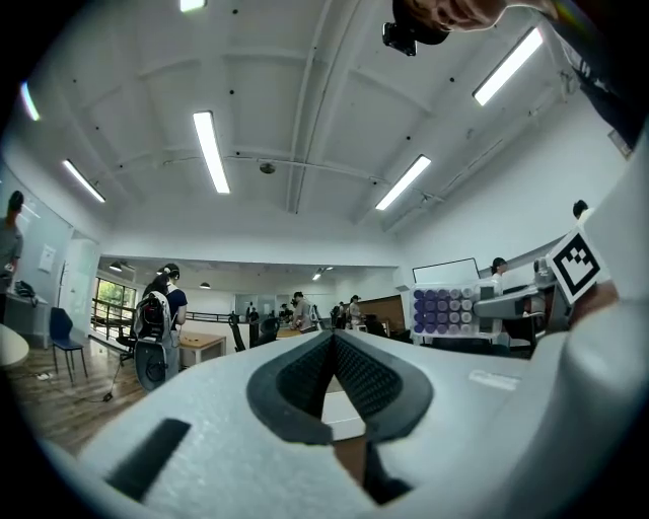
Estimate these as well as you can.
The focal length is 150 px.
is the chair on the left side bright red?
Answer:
No, it's dark blue.
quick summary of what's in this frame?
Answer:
A fisheye wrist-camera view past a gripper's dark textured fingers into a bright white room with several people, a blue chair, ceiling strip lights and a rack of purple round items.
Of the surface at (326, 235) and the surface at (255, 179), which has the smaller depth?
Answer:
The surface at (255, 179).
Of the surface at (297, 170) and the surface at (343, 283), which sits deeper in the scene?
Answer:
The surface at (343, 283).
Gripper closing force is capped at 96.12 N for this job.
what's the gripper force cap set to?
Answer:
The gripper closing force is capped at 96.12 N.
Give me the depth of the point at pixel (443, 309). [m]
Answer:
Approx. 0.20 m.
